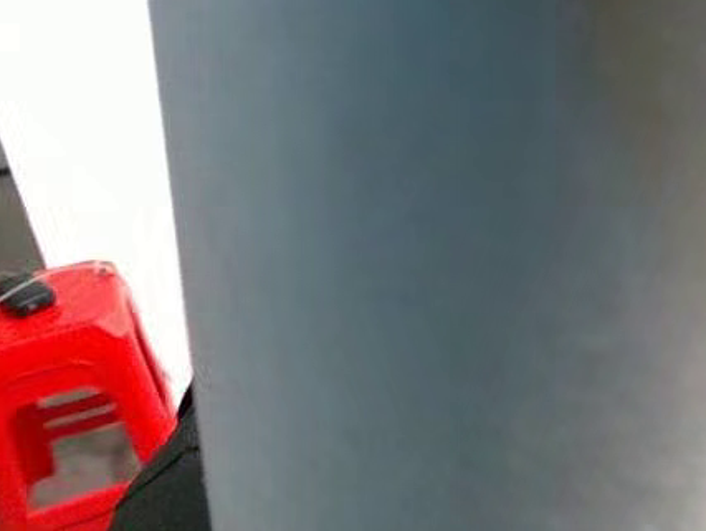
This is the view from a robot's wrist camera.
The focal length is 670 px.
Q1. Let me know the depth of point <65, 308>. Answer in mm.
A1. 982 mm

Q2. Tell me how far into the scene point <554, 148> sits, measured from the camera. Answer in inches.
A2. 1.7 in

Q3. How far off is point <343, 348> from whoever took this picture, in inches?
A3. 2.0 in

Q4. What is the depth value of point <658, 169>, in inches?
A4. 1.7 in

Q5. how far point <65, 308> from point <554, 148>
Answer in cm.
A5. 104.1 cm

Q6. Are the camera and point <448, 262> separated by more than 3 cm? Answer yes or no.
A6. yes

